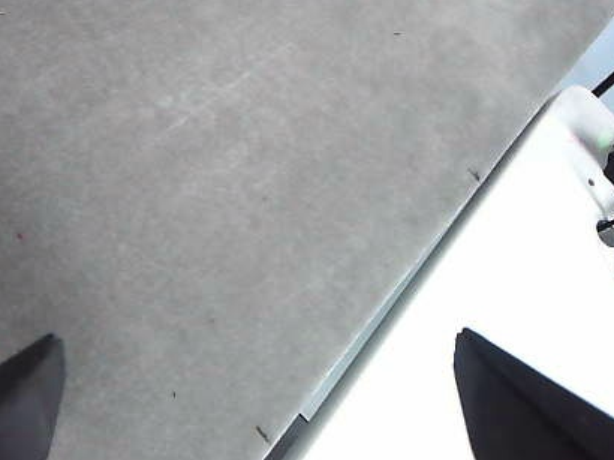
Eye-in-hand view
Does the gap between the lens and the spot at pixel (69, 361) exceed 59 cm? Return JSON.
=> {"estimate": false}
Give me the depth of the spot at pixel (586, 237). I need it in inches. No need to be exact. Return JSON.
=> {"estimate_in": 19}
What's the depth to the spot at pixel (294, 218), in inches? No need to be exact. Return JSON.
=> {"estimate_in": 14}
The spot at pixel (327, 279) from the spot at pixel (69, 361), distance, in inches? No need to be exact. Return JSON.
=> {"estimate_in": 5}
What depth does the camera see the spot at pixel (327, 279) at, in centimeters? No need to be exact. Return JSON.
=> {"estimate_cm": 36}
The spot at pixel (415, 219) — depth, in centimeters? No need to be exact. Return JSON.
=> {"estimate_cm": 41}
